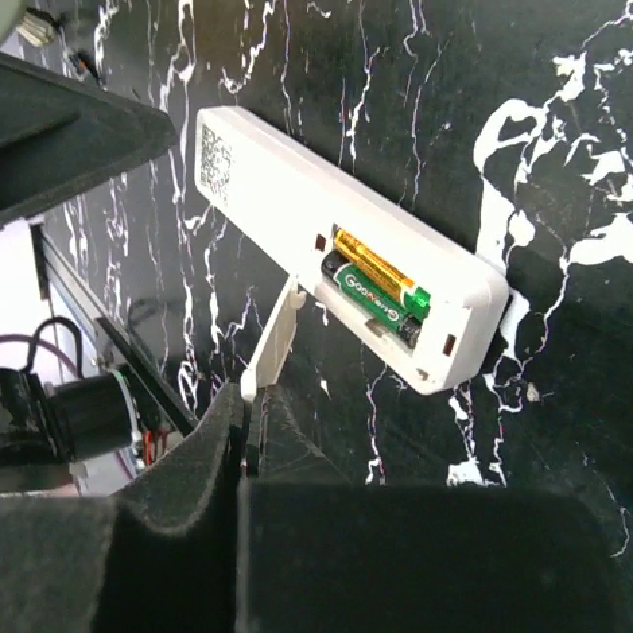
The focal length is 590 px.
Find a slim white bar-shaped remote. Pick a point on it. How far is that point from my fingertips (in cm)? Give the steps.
Where the fingertips would meet: pixel (251, 398), depth ≈ 14.9 cm
Slim white bar-shaped remote: pixel (283, 194), depth ≈ 19.7 cm
Ahead = object depth - fingertip depth = 19.7 - 14.9 = 4.8 cm
Right of the fingertips ≈ 0.8 cm
Down from the fingertips ≈ -6.3 cm
Distance = √(ahead² + right² + down²) = √(4.8² + 0.8² + (-6.3)²) = 8.0 cm
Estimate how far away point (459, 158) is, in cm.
15.8
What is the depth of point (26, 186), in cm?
20.6
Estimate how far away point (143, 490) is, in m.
0.080
